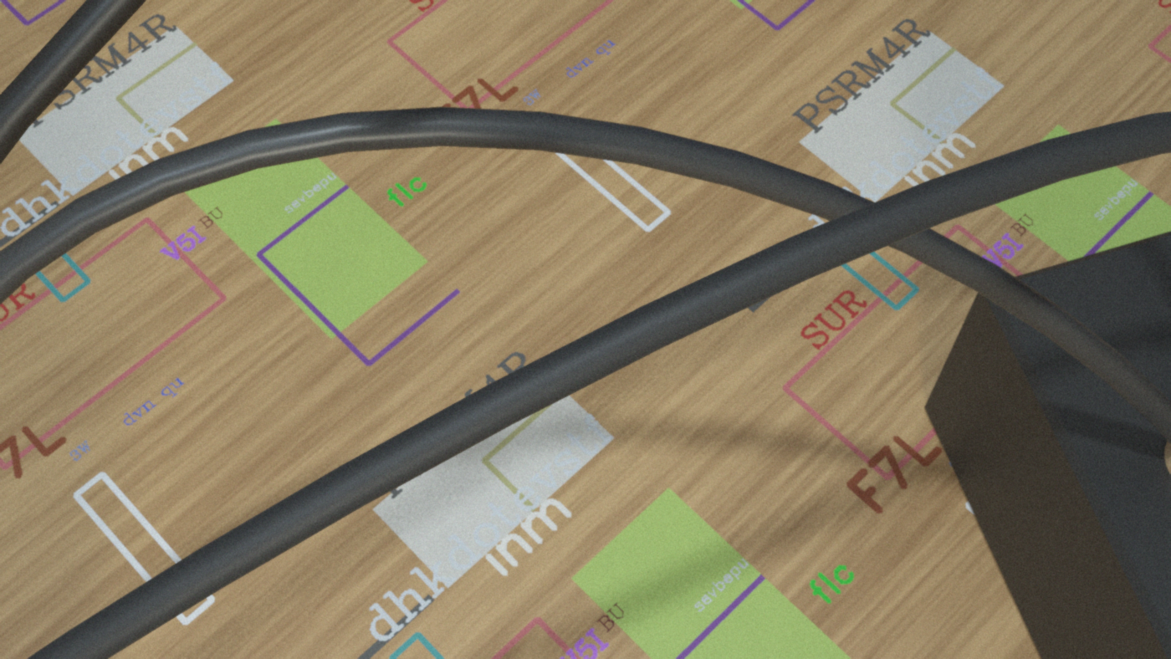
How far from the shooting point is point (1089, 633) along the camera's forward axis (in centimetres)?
36.2

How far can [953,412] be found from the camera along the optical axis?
410mm

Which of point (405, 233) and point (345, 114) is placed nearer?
point (345, 114)

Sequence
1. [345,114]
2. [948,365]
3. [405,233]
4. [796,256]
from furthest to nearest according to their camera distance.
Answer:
[405,233] → [948,365] → [345,114] → [796,256]

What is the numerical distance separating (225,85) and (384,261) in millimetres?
88

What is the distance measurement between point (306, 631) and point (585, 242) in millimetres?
145

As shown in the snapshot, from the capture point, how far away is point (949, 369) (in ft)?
1.32

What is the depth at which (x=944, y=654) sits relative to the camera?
40.0cm

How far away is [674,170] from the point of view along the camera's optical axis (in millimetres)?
247

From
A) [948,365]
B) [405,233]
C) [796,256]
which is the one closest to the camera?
[796,256]

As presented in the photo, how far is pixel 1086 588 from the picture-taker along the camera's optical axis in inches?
14.01

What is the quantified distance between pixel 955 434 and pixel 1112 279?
6.8 centimetres

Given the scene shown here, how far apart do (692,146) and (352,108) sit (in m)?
0.26

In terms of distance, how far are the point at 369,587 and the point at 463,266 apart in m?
0.10

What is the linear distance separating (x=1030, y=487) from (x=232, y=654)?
0.708 ft

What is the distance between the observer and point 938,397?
1.374 ft

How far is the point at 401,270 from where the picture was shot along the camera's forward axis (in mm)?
457

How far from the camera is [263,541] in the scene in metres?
0.21

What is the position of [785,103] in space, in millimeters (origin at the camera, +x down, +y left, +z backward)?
(-74, -66, -485)

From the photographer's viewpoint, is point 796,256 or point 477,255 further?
point 477,255

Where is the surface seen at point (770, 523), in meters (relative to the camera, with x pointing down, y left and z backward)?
(0.055, -0.052, -0.418)

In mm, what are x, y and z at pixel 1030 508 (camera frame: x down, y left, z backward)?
(46, -113, -376)

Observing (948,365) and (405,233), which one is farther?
(405,233)
